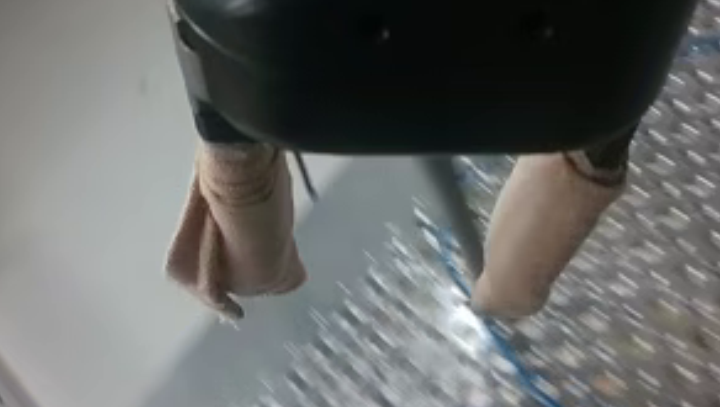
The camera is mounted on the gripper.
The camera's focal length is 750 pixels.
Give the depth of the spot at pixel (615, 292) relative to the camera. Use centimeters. roughly 33.9 centimeters
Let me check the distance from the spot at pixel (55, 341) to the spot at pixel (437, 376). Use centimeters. roughly 104.8 centimeters
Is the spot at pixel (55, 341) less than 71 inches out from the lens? yes
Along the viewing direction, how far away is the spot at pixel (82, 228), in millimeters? roughly 1311 millimeters
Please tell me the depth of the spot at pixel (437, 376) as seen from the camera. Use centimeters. roughly 34.5 centimeters
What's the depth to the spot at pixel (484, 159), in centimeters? roughly 38.8 centimeters
